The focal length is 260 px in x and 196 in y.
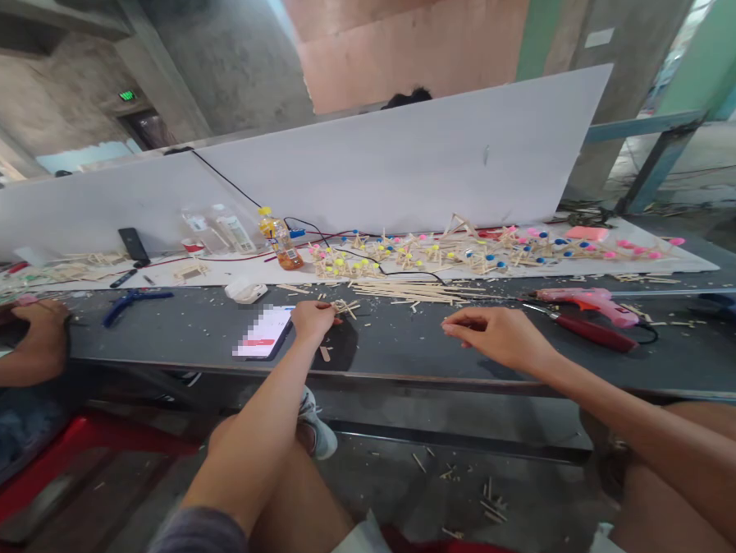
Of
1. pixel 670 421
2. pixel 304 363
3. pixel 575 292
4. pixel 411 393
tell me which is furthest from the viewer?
pixel 411 393

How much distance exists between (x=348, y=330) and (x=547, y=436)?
933 millimetres

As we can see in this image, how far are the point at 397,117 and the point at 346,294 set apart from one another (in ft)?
1.81

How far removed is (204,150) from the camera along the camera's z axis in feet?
2.41

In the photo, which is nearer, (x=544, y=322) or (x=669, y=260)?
(x=544, y=322)

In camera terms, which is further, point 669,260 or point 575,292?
point 669,260

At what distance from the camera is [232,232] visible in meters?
0.85

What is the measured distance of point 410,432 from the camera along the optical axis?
680 mm

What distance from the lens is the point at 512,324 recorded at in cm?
28.5

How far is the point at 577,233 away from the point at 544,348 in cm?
57.2

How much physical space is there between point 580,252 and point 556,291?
0.692ft

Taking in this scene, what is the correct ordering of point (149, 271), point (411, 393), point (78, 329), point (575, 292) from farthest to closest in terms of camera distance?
point (411, 393), point (149, 271), point (78, 329), point (575, 292)

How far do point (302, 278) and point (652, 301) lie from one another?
2.277 feet

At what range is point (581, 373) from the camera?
24.5 cm

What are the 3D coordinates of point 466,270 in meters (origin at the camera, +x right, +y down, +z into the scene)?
(0.222, -0.018, 0.609)

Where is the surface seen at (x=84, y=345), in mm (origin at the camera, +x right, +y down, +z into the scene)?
(-668, 215, 575)

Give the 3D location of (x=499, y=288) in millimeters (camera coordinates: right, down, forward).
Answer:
(264, 33, 543)

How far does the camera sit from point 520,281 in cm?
55.5

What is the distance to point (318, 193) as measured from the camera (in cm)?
79.7

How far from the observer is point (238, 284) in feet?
2.09

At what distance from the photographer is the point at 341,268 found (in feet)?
2.13

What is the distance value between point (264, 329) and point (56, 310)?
2.394 ft

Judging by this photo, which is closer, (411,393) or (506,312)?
(506,312)
